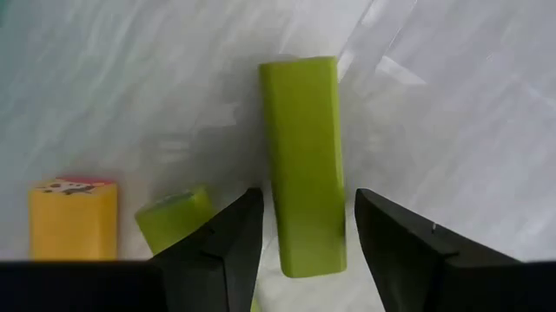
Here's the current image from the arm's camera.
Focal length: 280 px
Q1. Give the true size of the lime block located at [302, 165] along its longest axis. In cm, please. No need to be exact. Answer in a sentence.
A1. The longest side of the lime block located at [302, 165] is approximately 8 cm.

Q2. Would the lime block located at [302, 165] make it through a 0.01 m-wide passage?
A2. Nope.

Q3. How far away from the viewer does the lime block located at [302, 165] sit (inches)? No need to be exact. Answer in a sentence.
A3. The range from the camera to the lime block located at [302, 165] is 4 in.

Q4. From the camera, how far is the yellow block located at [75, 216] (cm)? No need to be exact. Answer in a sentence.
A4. The yellow block located at [75, 216] lies at roughly 10 cm from the camera.

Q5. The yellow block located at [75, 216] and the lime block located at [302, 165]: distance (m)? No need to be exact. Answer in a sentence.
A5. The straight-line distance between the yellow block located at [75, 216] and the lime block located at [302, 165] is 0.08 m.

